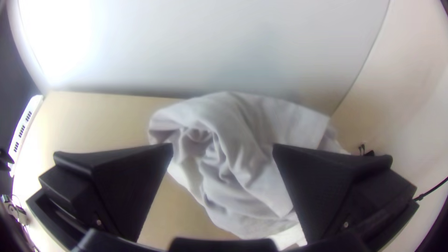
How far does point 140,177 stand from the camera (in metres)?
0.064

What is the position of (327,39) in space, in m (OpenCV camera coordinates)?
(0.306, -0.200, 0.375)

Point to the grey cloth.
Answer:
[238, 173]

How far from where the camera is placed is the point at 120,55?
45.5 centimetres

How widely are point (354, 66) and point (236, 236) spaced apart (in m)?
0.626

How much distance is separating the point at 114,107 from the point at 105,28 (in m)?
0.264

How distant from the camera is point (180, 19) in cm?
36.7

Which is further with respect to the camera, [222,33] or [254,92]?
[254,92]

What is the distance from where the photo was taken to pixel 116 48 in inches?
16.99

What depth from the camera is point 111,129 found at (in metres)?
0.374

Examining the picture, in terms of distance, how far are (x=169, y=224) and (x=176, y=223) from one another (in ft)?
0.050

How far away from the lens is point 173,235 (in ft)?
0.749

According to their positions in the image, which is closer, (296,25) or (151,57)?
(296,25)

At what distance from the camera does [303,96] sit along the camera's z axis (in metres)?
0.555

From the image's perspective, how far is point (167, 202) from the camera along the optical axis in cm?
27.3

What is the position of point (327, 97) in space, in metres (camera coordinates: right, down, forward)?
(0.416, -0.038, 0.553)

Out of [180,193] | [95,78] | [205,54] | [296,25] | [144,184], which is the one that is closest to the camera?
[144,184]

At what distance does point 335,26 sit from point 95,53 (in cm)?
83.0
